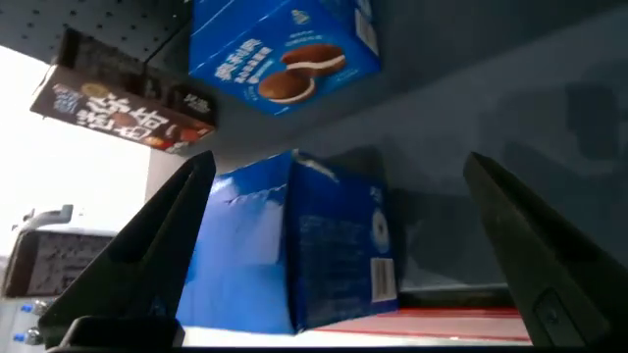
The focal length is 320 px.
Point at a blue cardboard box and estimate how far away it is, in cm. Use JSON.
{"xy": [294, 245], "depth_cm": 13.3}
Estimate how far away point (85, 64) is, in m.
0.27
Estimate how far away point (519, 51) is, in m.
0.18
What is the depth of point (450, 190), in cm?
18.8
